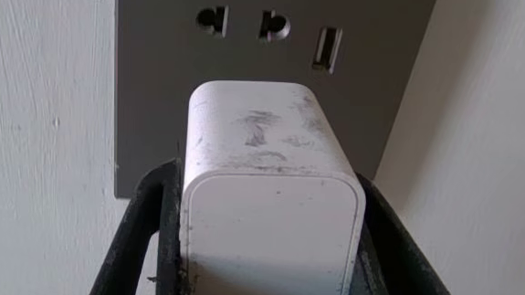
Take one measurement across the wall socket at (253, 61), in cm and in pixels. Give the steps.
Real span ≈ 8.7 cm
Opposite edges: (117, 59), (413, 64)
Span in pixels = √((413 - 117)² + (64 - 59)²) = 296 px
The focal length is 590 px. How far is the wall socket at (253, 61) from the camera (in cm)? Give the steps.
Distance = focal length × real span / span in pixels = 590 × 8.7 / 296 = 17.3 cm
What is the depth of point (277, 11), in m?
0.163
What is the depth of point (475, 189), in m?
0.215
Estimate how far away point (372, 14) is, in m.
0.165
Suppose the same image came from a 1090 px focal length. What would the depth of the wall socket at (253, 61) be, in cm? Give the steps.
Distance = focal length × real span / span in pixels = 1090 × 8.7 / 296 = 32.0 cm
